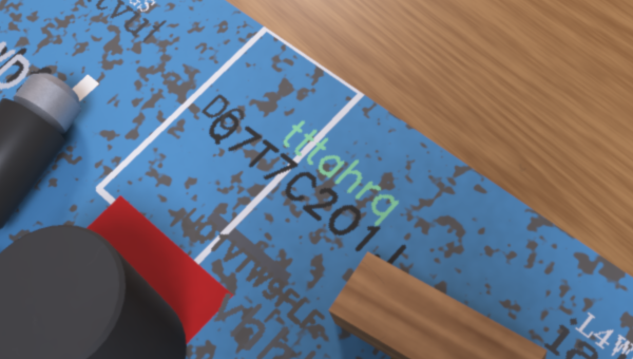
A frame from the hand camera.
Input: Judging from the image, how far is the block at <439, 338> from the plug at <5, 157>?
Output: Roughly 13.4 cm
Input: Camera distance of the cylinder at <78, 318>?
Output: Roughly 19.7 cm
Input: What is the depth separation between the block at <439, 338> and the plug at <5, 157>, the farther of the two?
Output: Roughly 3.9 cm
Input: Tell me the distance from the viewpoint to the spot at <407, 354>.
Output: Roughly 21.6 cm
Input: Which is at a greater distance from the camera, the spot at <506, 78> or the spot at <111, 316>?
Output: The spot at <506, 78>
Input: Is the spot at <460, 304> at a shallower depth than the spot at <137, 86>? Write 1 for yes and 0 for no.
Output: 1
